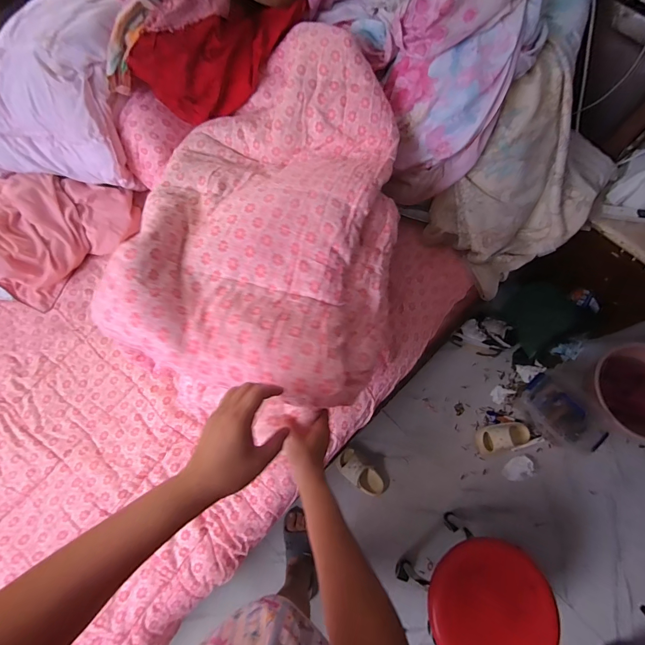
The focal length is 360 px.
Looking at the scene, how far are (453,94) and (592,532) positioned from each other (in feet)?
5.300

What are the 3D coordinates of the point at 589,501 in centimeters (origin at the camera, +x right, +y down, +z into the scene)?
(103.5, 69.5, 138.2)

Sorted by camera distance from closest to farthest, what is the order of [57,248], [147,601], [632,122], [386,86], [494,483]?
[147,601] → [386,86] → [57,248] → [632,122] → [494,483]

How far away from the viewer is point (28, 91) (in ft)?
2.933

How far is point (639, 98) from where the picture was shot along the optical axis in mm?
1085

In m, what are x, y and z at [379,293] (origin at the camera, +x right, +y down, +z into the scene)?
(0.110, -0.056, 0.682)

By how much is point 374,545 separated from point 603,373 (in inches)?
44.92

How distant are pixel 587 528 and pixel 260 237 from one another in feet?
5.377

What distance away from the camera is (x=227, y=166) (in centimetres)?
82.4

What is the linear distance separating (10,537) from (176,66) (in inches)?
45.71

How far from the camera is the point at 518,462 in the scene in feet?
4.512

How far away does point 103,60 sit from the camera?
2.906 feet

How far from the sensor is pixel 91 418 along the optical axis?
933 millimetres

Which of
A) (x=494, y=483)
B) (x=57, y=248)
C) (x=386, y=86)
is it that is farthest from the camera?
(x=494, y=483)

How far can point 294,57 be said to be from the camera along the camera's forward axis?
81.3 centimetres

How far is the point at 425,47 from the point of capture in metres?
0.820

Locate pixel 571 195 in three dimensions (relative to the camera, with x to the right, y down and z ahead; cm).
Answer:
(71.5, -36.5, 102.2)

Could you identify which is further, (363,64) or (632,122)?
(632,122)

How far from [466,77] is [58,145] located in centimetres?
106.2

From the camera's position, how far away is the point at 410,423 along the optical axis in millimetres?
1442

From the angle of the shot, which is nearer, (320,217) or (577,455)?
(320,217)

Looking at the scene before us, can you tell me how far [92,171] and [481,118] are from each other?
40.88 inches

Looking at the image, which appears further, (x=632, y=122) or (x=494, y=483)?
(x=494, y=483)
